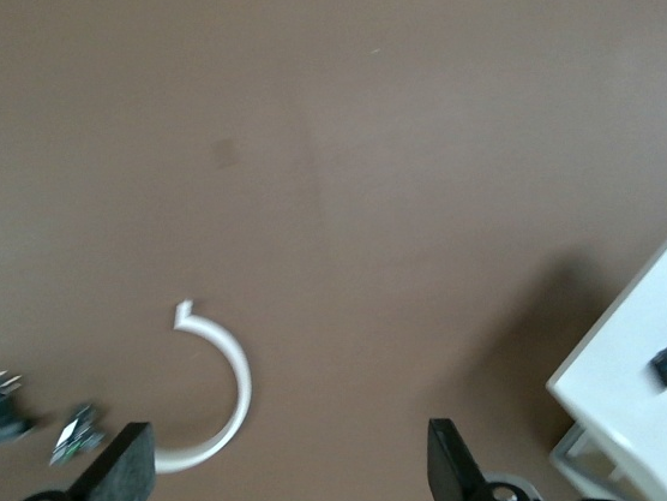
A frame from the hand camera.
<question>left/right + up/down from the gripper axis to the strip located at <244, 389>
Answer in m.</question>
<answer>Left 0.078m, down 0.119m</answer>
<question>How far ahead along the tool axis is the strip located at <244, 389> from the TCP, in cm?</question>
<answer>34.6cm</answer>
